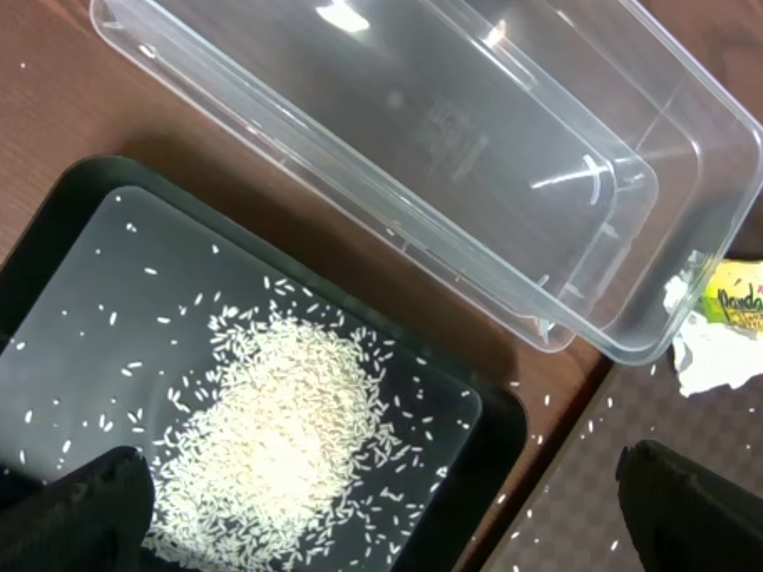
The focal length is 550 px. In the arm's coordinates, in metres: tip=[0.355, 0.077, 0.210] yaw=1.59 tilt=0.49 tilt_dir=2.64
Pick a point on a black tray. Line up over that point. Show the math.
Black tray: at (35, 357)
Going straight down, the gripper lands at: (278, 329)
Offset right in the picture ≈ -0.121 m
Offset up in the picture ≈ -0.012 m
Picture right, in the arm's axes = (cos(yaw), sin(yaw)) = (cos(1.59), sin(1.59)) = (-0.019, 1.000)
Picture up, in the arm's axes = (-sin(yaw), cos(yaw)) = (-1.000, -0.019)
Move = offset right × picture right + offset up × picture up = -0.121 × (-0.019, 1.000) + (-0.012) × (-1.000, -0.019) = (0.014, -0.121) m
Goal = tip + move = (0.355, 0.077) + (0.014, -0.121) = (0.369, -0.044) m
Length of the move = √(0.014² + (-0.121)²) = 0.122 m
Lined up before moving (within 0.02 m)? 0.122 ≥ 0.02, so no
